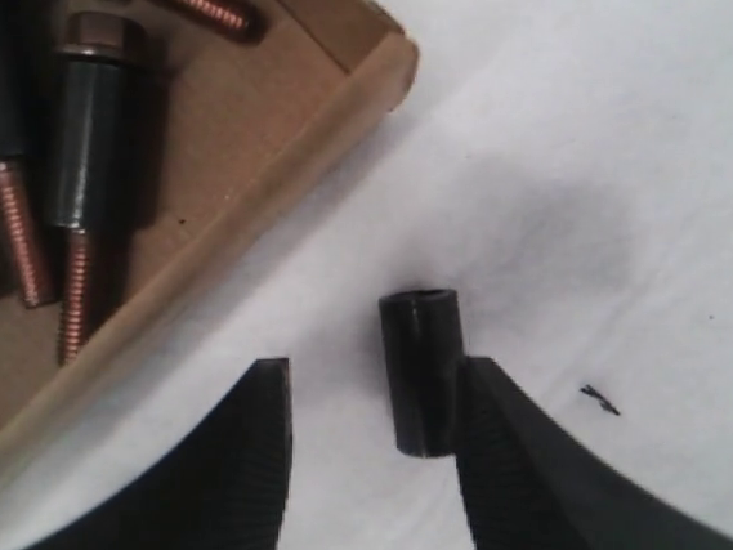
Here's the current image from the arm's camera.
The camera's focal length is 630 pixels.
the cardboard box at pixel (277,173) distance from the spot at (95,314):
64 mm
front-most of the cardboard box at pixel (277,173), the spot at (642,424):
The cardboard box at pixel (277,173)
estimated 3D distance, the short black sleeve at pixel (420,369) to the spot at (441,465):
29 mm
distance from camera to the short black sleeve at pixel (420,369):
138 mm
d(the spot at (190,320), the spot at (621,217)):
103 mm
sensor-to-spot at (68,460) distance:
148 mm
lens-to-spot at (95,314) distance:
137 mm
